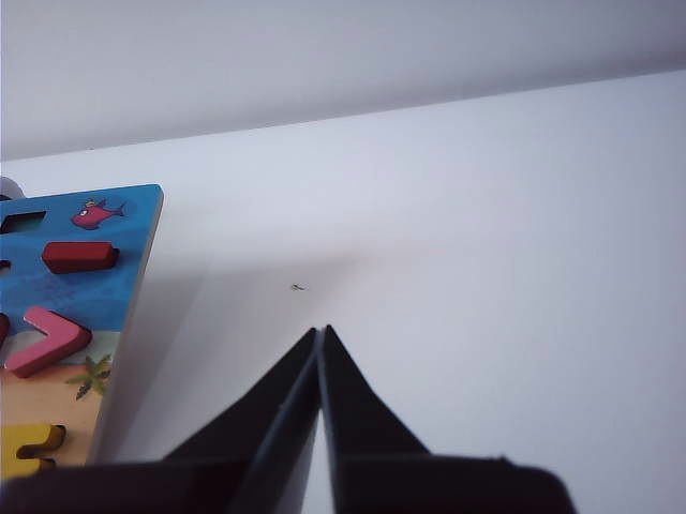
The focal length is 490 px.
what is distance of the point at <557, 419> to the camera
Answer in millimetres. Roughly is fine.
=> Around 196mm.
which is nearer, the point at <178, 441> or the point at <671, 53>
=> The point at <178, 441>.
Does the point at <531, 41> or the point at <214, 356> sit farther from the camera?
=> The point at <531, 41>.
